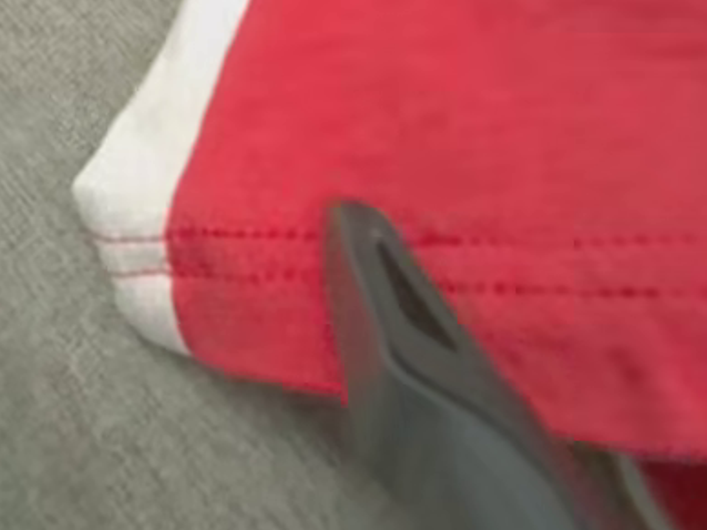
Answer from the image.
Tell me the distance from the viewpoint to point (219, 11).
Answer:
6.0 in.
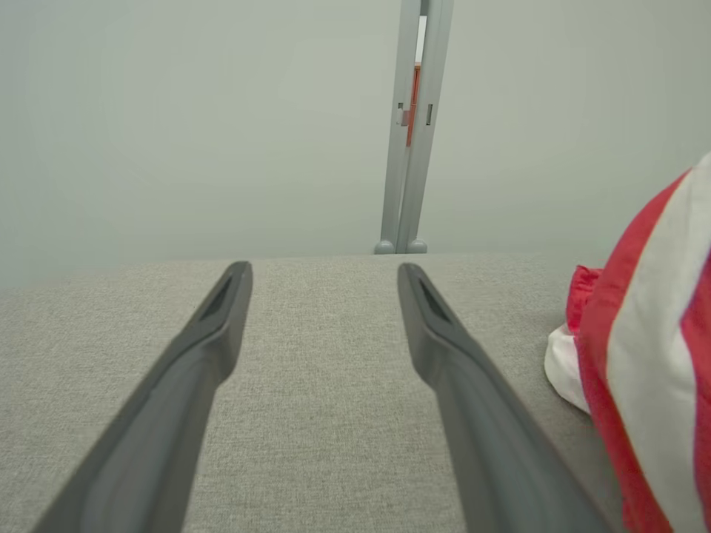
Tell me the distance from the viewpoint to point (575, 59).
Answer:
24.5 in.
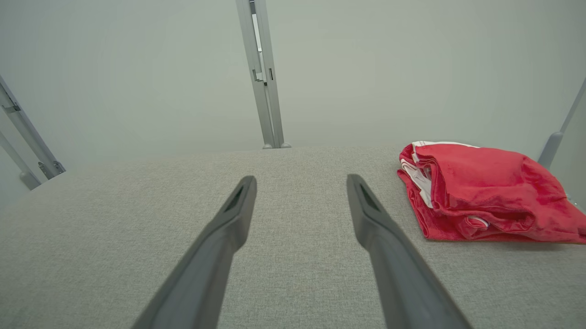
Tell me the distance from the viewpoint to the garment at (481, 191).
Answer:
9.5 in.
